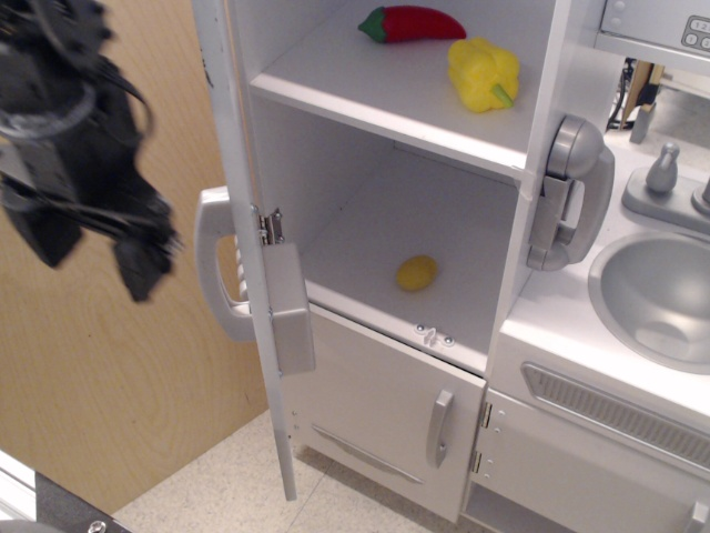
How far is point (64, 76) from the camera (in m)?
0.257
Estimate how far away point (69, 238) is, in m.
0.356
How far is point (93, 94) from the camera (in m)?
0.275
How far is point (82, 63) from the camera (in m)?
0.255
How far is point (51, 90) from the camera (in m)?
0.250
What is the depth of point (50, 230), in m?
0.340
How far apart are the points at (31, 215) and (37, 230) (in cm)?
1.0
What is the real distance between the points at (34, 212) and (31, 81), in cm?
9.7
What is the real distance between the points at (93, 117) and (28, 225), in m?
0.078
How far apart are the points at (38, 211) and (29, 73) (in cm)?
10.2
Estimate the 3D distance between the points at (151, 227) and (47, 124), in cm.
6.5
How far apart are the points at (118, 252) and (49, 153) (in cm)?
5.3
